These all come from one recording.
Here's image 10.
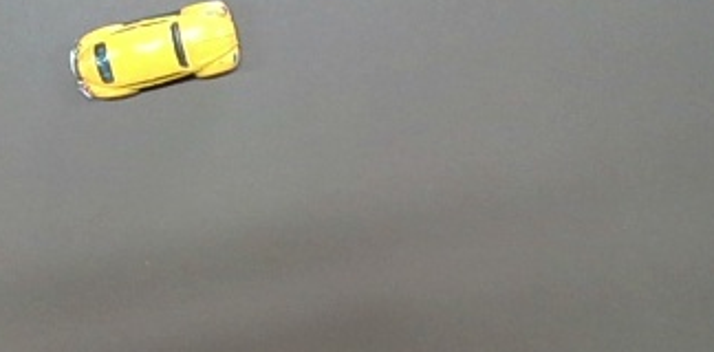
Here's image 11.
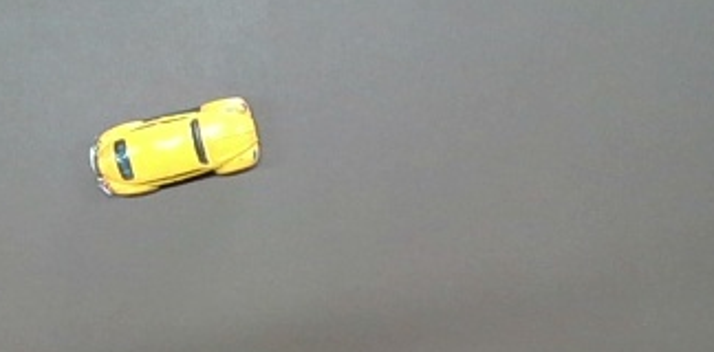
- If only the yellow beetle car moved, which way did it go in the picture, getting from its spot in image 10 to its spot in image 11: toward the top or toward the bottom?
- Toward the bottom
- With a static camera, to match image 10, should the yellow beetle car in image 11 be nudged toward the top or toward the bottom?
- Toward the top
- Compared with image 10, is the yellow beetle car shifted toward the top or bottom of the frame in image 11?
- Bottom
